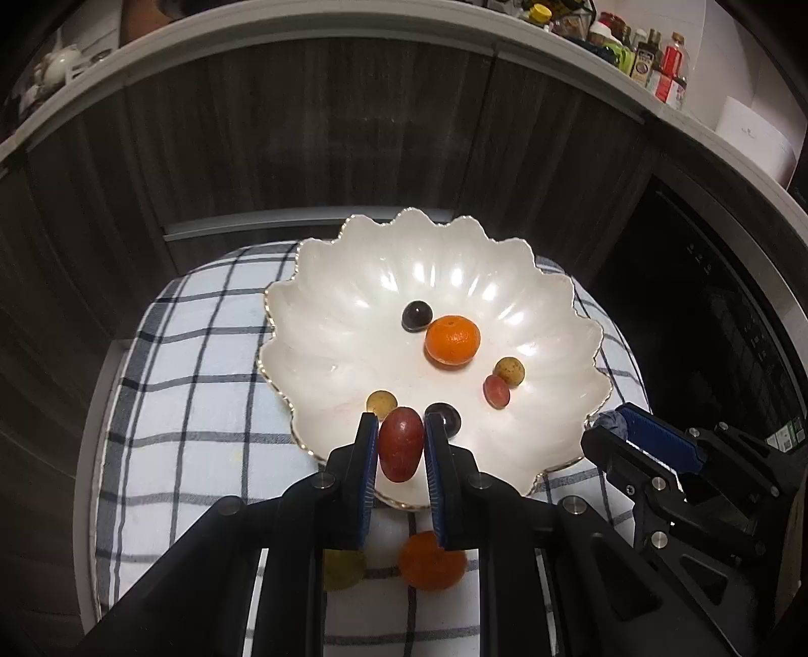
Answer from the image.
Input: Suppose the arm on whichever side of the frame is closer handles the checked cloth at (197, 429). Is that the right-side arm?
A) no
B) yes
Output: A
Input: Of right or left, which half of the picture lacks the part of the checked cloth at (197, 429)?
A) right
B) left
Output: A
